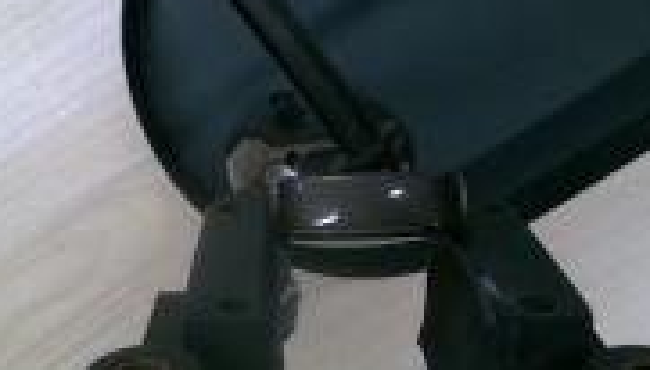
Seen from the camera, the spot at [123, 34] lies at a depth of 246 millimeters.
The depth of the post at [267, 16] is 118 millimeters.
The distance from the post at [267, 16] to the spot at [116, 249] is 174 millimeters.
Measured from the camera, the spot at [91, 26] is 256 millimeters away.
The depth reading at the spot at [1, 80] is 258 millimeters.
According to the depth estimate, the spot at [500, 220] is 99 millimeters from the camera.
